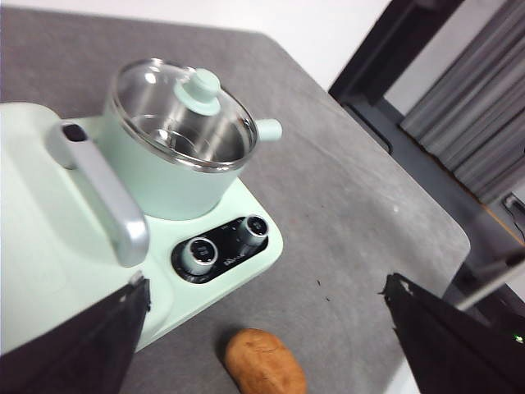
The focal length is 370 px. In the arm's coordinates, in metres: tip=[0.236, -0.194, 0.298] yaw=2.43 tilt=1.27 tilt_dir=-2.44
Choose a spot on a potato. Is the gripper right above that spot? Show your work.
Potato: pixel (264, 361)
Going straight down, the gripper lands: below the picture
Offset right in the picture ≈ 0.109 m
Offset up in the picture ≈ 0.106 m
Picture right, in the arm's axes = (cos(yaw), sin(yaw)) = (cos(2.43), sin(2.43)) = (-0.757, 0.653)
Picture up, in the arm's axes = (-sin(yaw), cos(yaw)) = (-0.653, -0.757)
Move = offset right × picture right + offset up × picture up = 0.109 × (-0.757, 0.653) + 0.106 × (-0.653, -0.757) = (-0.152, -0.009) m
Goal = tip + move = (0.236, -0.194) + (-0.152, -0.009) = (0.084, -0.203) m
Distance to move = √((-0.152)² + (-0.009)²) = 0.152 m
Lined up (within 0.02 m)? 0.152 ≥ 0.02, so no
